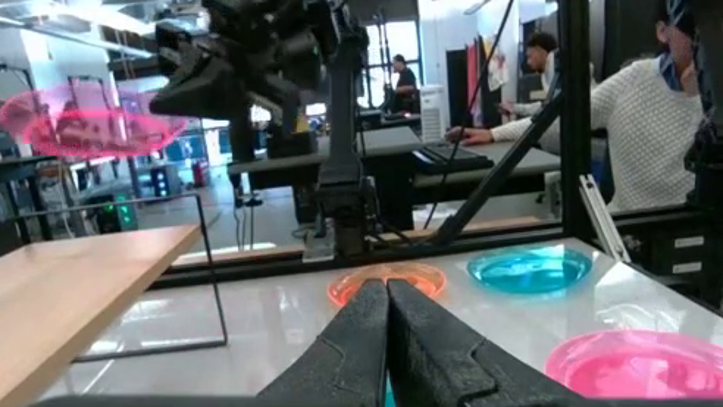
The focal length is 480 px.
<question>I'd like the distance from the camera to pixel (110,60).</question>
<answer>492 centimeters</answer>
<question>I'd like the distance from the camera to pixel (80,22).</question>
<answer>477 centimeters</answer>
<question>I'd like the distance from the camera to pixel (565,124).</question>
<answer>75 centimeters</answer>
<question>I'd like the distance from the camera to pixel (645,106).</question>
<answer>139 centimeters</answer>
<question>I'd like the distance from the camera to pixel (307,58).</question>
<answer>51 centimeters</answer>
